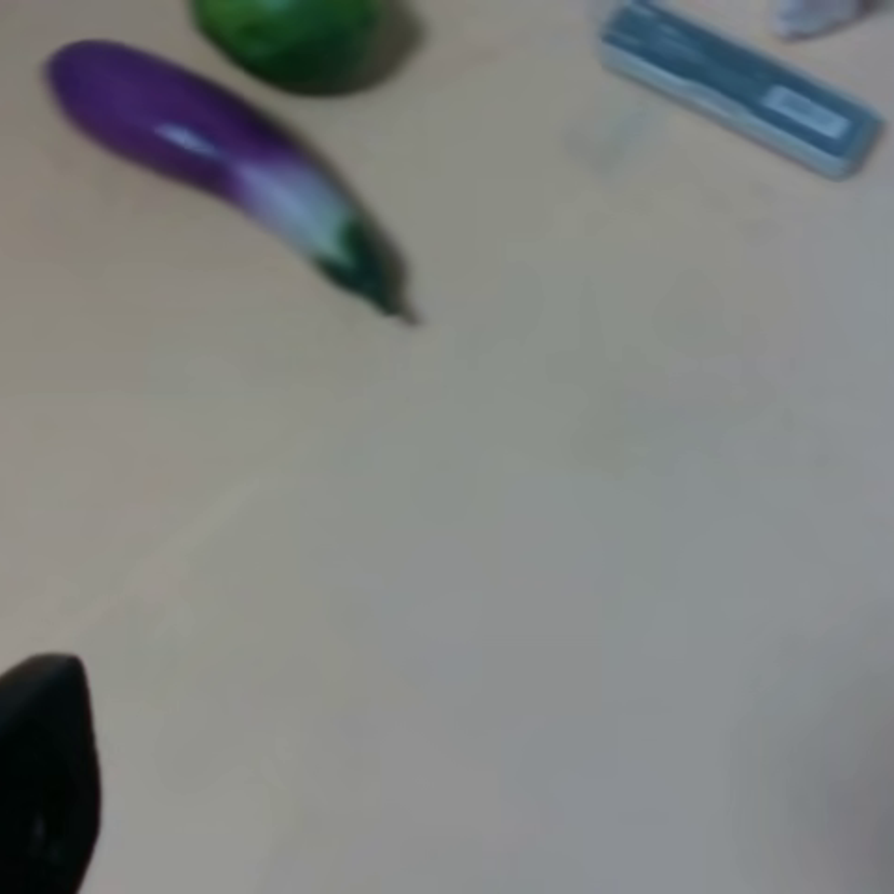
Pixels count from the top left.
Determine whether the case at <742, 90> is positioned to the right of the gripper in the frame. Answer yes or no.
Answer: yes
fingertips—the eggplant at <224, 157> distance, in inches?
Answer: 16 inches
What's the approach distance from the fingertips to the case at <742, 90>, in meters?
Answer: 0.40 meters
